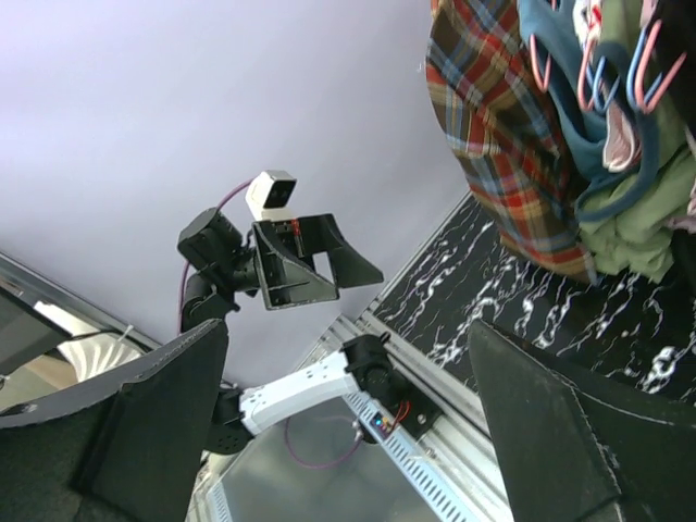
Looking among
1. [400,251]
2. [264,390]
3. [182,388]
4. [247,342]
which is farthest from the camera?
[400,251]

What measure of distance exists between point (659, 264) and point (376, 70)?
2.151ft

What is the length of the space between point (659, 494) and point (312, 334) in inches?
39.35

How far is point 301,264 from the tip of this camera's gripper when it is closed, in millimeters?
317

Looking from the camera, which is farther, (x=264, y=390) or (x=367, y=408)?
(x=367, y=408)

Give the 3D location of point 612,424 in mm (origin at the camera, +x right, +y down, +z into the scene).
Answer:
(42, 25, 67)

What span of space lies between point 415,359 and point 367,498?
256 mm

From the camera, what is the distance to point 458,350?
0.768 meters

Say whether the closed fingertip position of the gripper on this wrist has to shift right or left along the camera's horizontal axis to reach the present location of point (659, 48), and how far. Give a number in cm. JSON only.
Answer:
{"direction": "right", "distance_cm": 24.6}

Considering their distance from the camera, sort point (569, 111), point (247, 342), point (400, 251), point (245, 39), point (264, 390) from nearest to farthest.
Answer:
1. point (569, 111)
2. point (264, 390)
3. point (245, 39)
4. point (247, 342)
5. point (400, 251)

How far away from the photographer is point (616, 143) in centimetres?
47.0

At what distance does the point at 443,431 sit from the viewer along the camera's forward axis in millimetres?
689

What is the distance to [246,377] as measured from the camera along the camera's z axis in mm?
992

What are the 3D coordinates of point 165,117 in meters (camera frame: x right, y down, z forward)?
(-0.341, -0.270, 0.774)

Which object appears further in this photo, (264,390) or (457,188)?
(457,188)

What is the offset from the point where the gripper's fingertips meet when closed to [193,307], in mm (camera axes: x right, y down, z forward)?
(-206, 35, 404)

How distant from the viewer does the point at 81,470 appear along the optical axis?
2.70 inches

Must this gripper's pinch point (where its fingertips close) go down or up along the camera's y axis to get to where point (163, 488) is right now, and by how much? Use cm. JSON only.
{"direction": "down", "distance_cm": 3.3}

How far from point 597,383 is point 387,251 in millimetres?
978

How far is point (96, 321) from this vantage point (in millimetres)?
816

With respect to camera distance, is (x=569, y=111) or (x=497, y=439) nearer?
(x=497, y=439)

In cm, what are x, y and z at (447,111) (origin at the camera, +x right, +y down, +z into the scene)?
(12.4, -20.1, 55.3)

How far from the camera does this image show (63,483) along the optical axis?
65mm

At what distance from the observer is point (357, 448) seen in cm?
77.6

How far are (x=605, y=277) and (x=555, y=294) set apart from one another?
0.079 m

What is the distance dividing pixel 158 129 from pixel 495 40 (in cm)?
58.8

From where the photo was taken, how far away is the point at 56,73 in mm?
691
